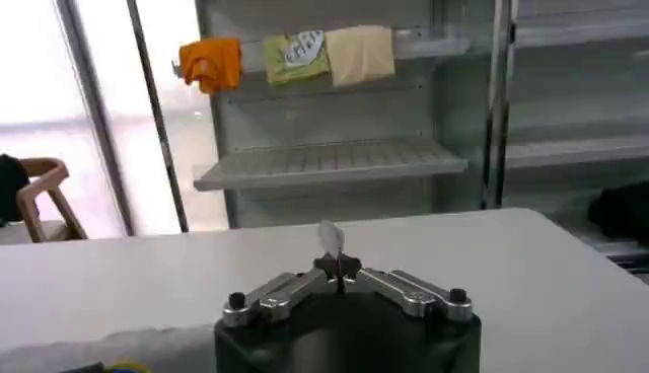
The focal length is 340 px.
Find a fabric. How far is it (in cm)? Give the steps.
Position in the image: (359, 46)
Opposite edges: (329, 59), (391, 49)
Apparent size = sqrt((391 - 329)**2 + (59 - 49)**2) = 63 px
True size ~ 18.4 cm
Depth = focal length * true size / apparent size = 340 * 18.4 / 63 = 99.3 cm
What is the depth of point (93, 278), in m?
0.468
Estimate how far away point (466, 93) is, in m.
1.079
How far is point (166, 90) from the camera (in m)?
1.607
